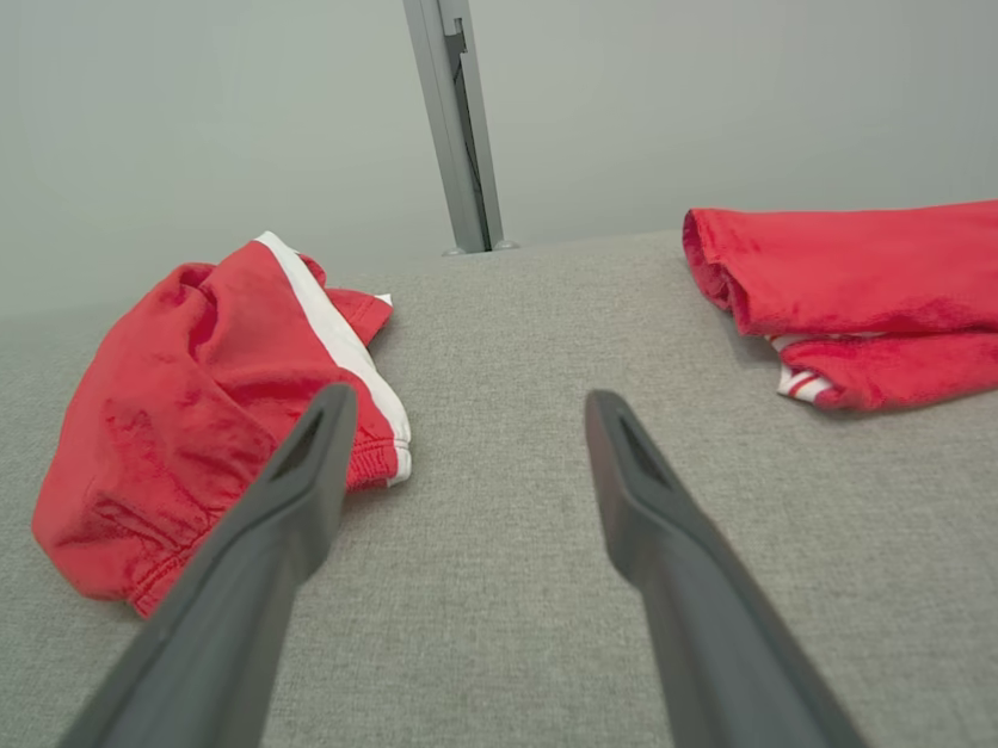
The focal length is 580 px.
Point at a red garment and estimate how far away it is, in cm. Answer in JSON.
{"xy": [217, 359], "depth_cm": 21.8}
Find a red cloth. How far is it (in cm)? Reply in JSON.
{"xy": [986, 297], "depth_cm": 24.9}
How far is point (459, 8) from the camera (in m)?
0.597
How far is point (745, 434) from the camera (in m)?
0.240
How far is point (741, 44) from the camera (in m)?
0.578
